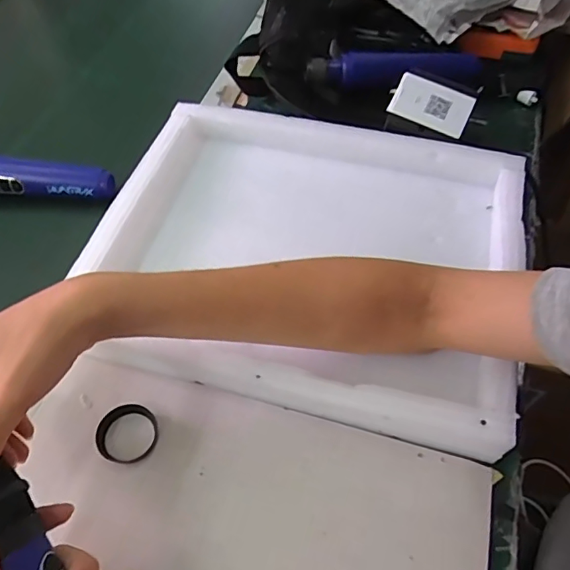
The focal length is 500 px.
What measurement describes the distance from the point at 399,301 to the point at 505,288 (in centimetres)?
6.8

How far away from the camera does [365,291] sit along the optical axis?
0.336 meters

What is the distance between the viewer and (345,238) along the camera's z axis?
1.616ft

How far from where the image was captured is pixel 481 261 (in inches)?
18.26

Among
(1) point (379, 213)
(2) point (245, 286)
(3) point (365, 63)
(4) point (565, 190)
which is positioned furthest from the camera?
(4) point (565, 190)

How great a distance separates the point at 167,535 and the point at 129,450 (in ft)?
0.223

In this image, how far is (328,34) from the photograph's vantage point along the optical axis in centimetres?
61.6

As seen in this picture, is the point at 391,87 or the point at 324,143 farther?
the point at 391,87

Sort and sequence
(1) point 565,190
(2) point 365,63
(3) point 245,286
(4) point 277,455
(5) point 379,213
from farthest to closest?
(1) point 565,190 > (2) point 365,63 > (5) point 379,213 > (4) point 277,455 > (3) point 245,286

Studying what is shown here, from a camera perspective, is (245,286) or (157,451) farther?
(157,451)

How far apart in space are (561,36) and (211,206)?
524 mm

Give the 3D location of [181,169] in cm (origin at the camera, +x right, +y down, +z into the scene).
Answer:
(-10.1, -11.2, 48.3)

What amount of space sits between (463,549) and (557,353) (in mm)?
146

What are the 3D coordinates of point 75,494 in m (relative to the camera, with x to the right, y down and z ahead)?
(-0.150, 0.149, 0.346)

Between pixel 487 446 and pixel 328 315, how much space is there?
5.61 inches

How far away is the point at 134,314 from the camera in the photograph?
0.296 metres

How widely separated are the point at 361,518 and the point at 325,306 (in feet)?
0.493

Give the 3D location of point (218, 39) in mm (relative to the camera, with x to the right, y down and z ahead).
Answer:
(-129, -476, 980)

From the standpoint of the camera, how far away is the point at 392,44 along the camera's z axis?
2.009 ft

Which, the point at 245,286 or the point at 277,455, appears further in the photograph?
the point at 277,455

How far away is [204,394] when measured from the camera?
387 mm

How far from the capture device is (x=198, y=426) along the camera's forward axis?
375 millimetres

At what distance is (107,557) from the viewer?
0.322 metres
